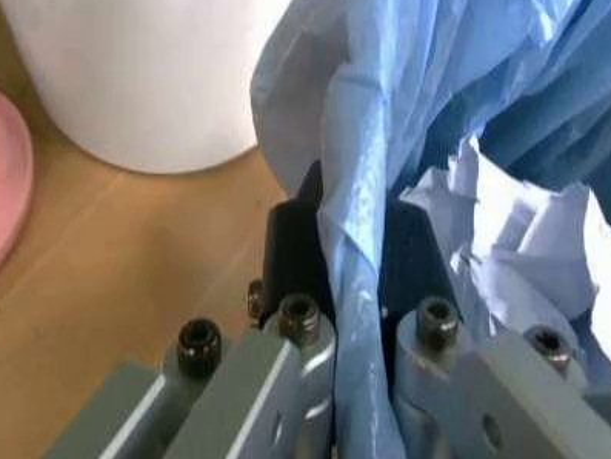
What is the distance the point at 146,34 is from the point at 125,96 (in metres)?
0.067

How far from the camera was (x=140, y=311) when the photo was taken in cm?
48.3

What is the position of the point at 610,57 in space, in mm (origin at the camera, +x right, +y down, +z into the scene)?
(111, -47, 179)

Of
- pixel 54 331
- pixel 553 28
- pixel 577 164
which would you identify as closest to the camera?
pixel 553 28

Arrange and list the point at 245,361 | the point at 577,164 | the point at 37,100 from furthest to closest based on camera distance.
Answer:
1. the point at 37,100
2. the point at 577,164
3. the point at 245,361

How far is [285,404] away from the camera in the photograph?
0.280ft

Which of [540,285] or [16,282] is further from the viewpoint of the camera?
[16,282]

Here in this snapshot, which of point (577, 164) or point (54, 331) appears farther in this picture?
point (54, 331)

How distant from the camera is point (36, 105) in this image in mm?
550

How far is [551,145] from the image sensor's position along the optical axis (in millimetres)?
212

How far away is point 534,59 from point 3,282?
0.485 metres

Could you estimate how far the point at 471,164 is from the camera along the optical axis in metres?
0.193

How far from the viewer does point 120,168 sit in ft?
1.755

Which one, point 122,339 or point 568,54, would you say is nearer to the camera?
point 568,54

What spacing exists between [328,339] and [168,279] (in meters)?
0.427

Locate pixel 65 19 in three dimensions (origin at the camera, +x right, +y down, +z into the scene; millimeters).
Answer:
(-196, -129, 396)

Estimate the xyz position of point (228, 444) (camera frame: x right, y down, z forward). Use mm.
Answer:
(-11, 22, 70)

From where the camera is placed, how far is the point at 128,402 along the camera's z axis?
0.079m

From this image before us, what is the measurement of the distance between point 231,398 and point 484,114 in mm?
148

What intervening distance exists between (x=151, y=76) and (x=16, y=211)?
0.595 ft

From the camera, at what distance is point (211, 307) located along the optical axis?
1.619 ft

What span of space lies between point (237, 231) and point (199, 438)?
1.511ft

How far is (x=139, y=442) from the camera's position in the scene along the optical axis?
7.9cm
